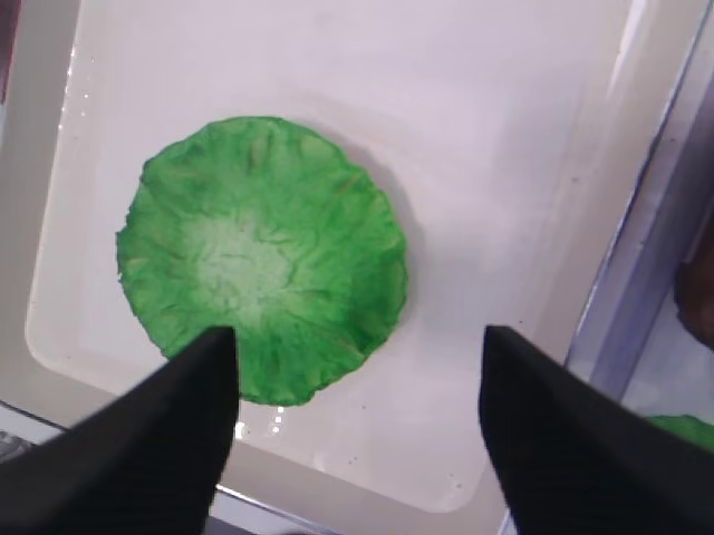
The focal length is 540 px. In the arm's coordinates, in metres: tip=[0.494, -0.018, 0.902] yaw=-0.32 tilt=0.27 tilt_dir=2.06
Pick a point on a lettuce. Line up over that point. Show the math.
Lettuce: pixel (257, 233)
Where the gripper would land: (405, 268)
Offset right in the image ≈ -0.060 m
Offset up in the image ≈ 0.013 m
Image right, in the arm's axes = (cos(yaw), sin(yaw)) = (cos(-0.32), sin(-0.32)) = (0.949, -0.315)
Image up, in the arm's axes = (-sin(yaw), cos(yaw)) = (0.315, 0.949)
Move = offset right × image right + offset up × image up = -0.060 × (0.949, -0.315) + 0.013 × (0.315, 0.949) = (-0.053, 0.031) m
New position = tip + move = (0.494, -0.018) + (-0.053, 0.031) = (0.441, 0.013) m
Distance to move = √((-0.053)² + 0.031²) = 0.061 m
Lined up before the move (within 0.02 m)? 0.061 ≥ 0.02, so no
